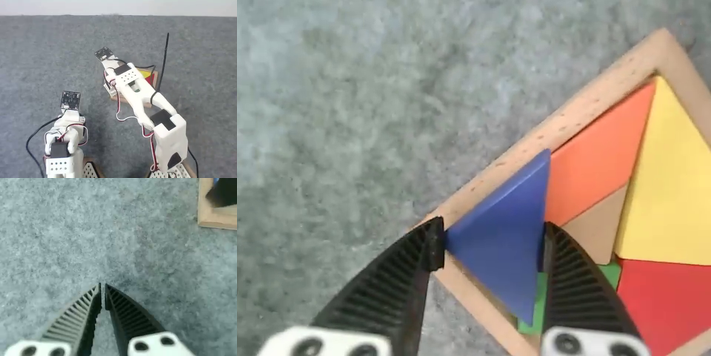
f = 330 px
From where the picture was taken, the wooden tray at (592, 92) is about 124 mm away.
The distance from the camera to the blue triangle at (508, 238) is 123 mm.
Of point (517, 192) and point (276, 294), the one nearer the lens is point (517, 192).
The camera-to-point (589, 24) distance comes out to 129 mm.
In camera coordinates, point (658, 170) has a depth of 128 mm.
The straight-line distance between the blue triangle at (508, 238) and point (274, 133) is 103 mm.
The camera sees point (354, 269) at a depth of 148 mm.
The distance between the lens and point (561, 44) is 130 mm.
